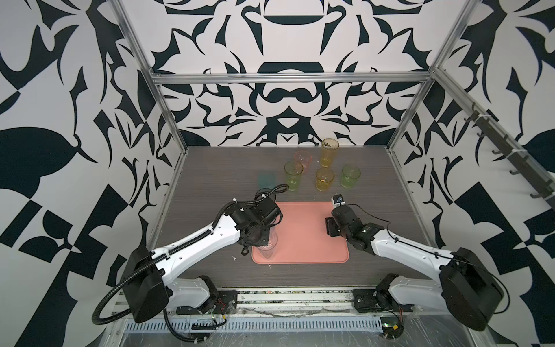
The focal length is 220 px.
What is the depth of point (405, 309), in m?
0.736
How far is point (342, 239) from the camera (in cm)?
90.1
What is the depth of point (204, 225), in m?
0.503
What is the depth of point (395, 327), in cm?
71.5
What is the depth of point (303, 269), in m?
0.833
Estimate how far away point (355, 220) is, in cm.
68.1
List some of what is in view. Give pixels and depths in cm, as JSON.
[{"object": "tall amber glass", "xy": [328, 156], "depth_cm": 116.6}, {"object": "short amber glass", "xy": [323, 183], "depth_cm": 108.3}, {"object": "small circuit board", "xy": [392, 328], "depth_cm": 71.4}, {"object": "white cable duct", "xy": [297, 326], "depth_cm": 71.6}]
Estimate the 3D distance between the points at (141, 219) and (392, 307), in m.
0.977
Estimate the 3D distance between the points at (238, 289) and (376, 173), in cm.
84.5
